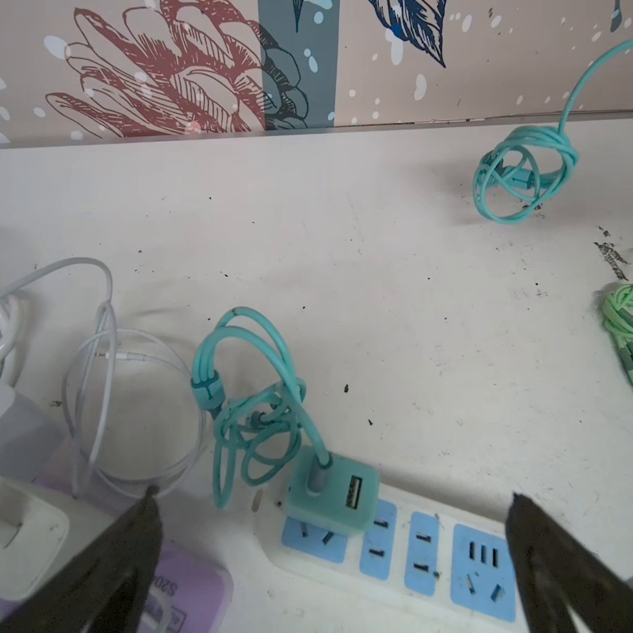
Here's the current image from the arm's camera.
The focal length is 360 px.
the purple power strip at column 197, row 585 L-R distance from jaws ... 0.064 metres to the left.
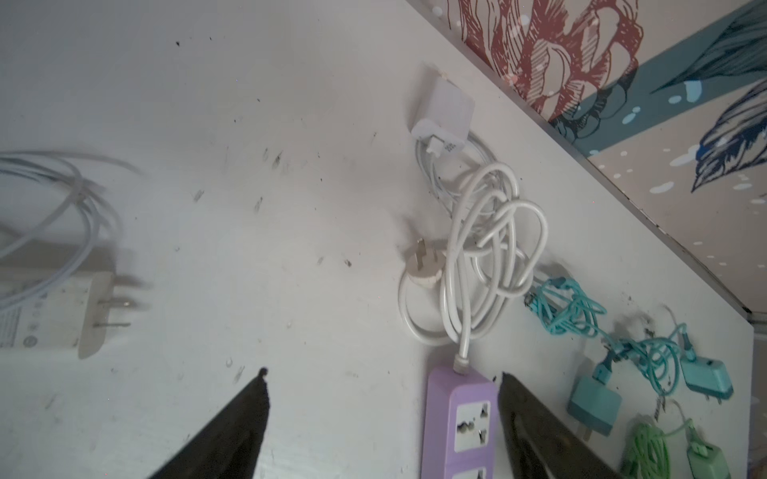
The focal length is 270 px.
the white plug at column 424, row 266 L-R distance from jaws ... 0.038 metres to the right.
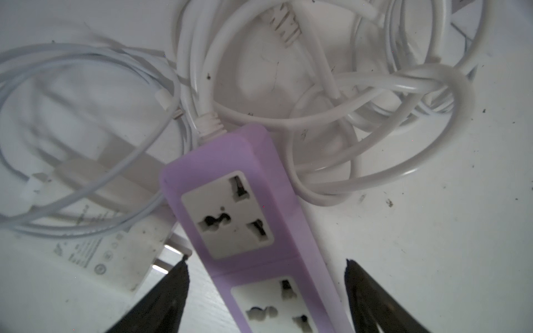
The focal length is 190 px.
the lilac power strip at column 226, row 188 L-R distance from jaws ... 0.016 metres to the left.
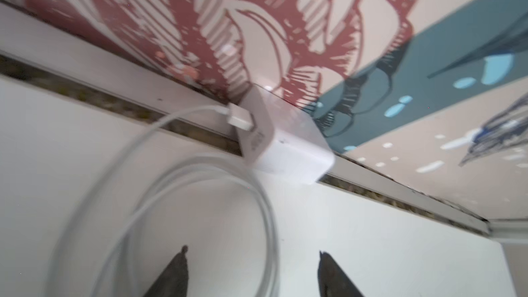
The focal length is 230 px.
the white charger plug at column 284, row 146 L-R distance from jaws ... 0.018 metres to the right.
